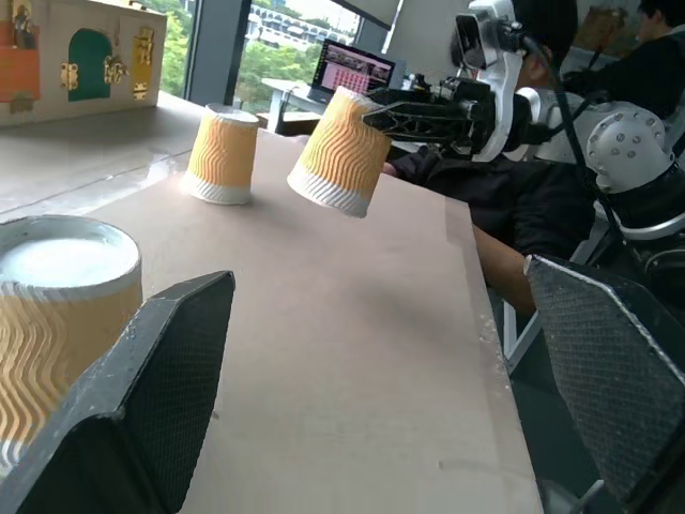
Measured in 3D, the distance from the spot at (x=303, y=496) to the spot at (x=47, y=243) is 6.0in.
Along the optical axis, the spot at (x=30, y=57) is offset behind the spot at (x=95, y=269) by 10.0in.
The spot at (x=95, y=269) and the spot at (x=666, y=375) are 6.7in apart.
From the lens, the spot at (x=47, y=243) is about 6.4in away.
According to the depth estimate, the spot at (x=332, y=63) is 57.8in from the camera.
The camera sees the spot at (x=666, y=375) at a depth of 2.4in.
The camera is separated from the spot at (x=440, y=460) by 9.2in.
